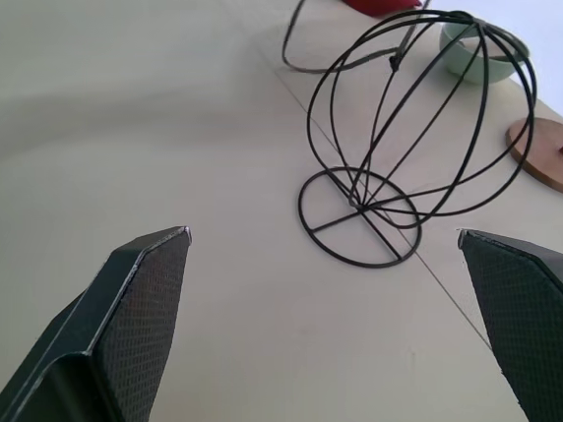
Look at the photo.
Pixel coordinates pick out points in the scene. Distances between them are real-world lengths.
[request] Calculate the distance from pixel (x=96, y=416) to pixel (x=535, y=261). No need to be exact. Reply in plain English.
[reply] Straight line: 0.08 m.
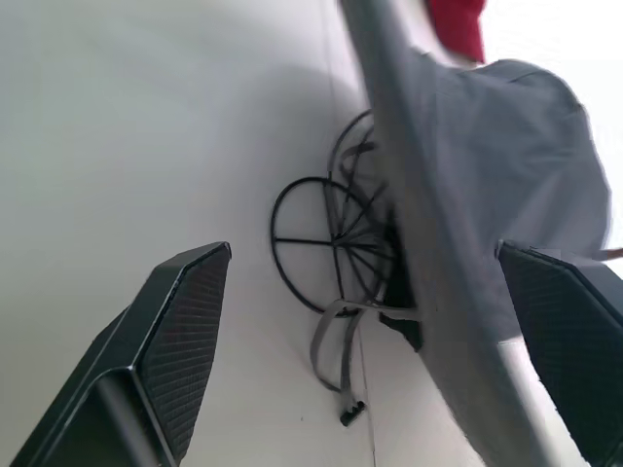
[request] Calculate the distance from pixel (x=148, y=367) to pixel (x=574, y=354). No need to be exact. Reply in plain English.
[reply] Straight line: 0.08 m.
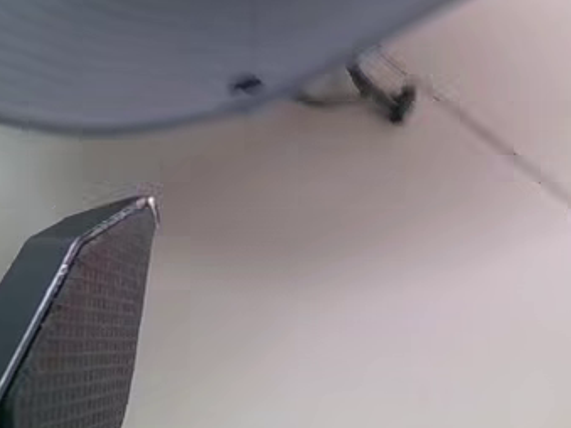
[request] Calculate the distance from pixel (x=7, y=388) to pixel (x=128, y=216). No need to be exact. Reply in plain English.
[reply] Straight line: 0.03 m.
